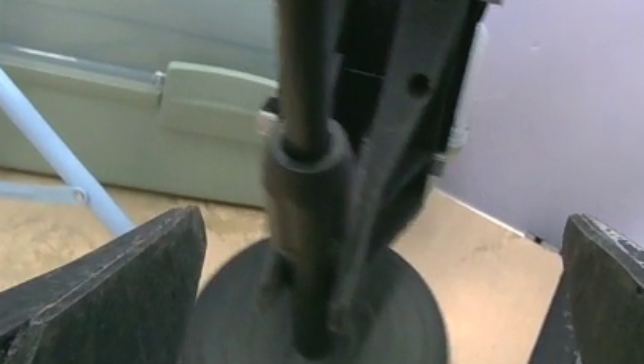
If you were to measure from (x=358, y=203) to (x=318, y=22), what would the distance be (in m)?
0.099

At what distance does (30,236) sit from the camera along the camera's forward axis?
533 mm

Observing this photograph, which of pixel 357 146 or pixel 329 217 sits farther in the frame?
pixel 357 146

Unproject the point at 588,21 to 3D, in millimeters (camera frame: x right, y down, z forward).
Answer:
(266, -160, 637)

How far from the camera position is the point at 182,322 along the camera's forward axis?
0.143 m

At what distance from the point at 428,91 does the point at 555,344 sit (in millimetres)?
418

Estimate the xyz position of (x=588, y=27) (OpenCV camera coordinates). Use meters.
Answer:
(0.266, -0.154, 0.640)

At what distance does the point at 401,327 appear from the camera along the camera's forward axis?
282 millimetres

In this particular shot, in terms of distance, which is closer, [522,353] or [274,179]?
[274,179]

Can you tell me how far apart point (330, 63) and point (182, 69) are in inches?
15.29

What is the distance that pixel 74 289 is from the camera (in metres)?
0.104

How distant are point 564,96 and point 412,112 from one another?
510 millimetres

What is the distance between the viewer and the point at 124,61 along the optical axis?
53.6cm

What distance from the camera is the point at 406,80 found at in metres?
0.224

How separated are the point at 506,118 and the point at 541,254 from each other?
0.152m

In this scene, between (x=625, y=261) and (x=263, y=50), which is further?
(x=263, y=50)

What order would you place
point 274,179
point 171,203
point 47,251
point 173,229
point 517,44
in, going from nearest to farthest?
point 173,229 → point 274,179 → point 47,251 → point 171,203 → point 517,44

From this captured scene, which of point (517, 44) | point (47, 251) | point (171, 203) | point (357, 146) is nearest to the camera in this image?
point (357, 146)

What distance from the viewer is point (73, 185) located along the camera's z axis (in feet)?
1.363

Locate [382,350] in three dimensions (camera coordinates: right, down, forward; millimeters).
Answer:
(25, 66, 274)

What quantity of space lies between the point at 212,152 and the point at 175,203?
6.3 cm

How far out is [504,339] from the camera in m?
0.561

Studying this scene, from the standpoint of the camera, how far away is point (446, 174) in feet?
2.568
